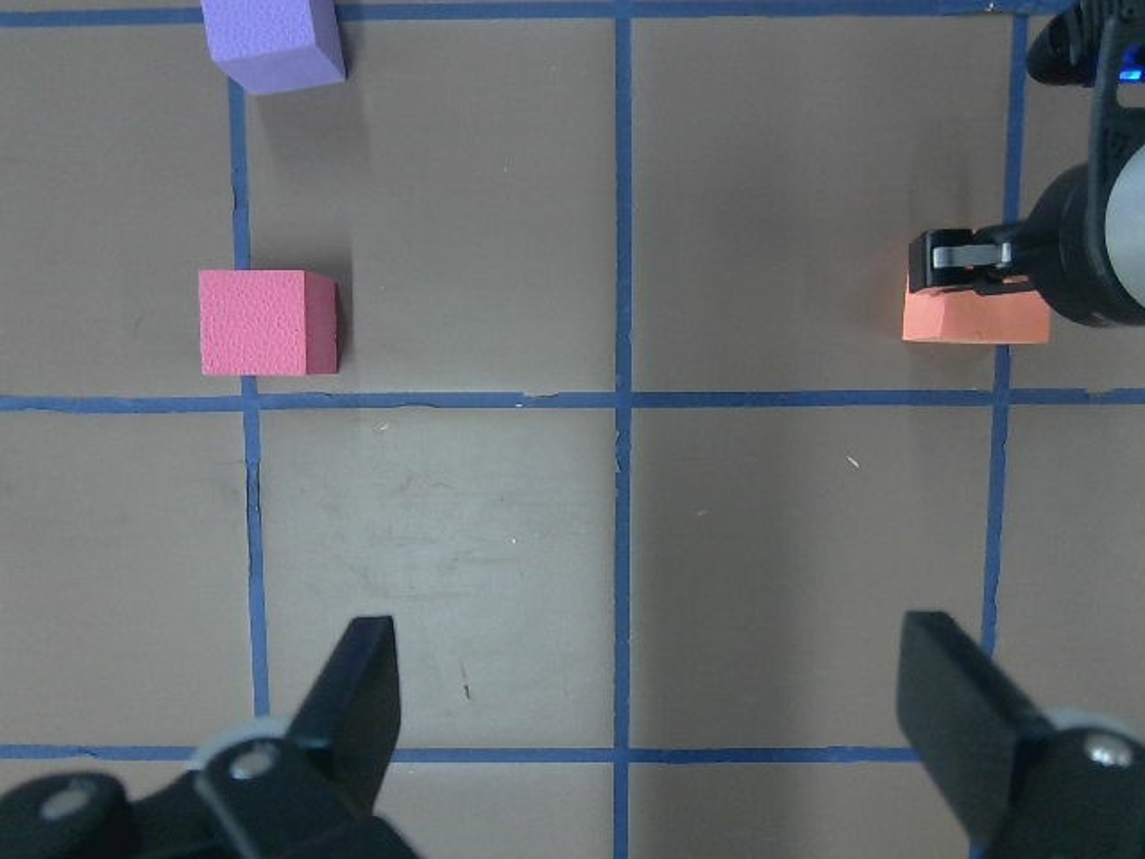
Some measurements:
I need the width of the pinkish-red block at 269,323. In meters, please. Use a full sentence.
The true width of the pinkish-red block at 269,323 is 0.076 meters.

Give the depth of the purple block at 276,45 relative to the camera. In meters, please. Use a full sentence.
The camera is separated from the purple block at 276,45 by 0.450 meters.

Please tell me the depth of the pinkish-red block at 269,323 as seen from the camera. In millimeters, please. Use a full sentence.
The camera is separated from the pinkish-red block at 269,323 by 469 millimeters.

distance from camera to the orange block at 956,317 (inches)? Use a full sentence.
The range from the camera to the orange block at 956,317 is 18.3 inches.

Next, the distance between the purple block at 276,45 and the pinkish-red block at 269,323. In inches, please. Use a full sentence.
The pinkish-red block at 269,323 lies at a distance from the purple block at 276,45 of about 5.9 inches.

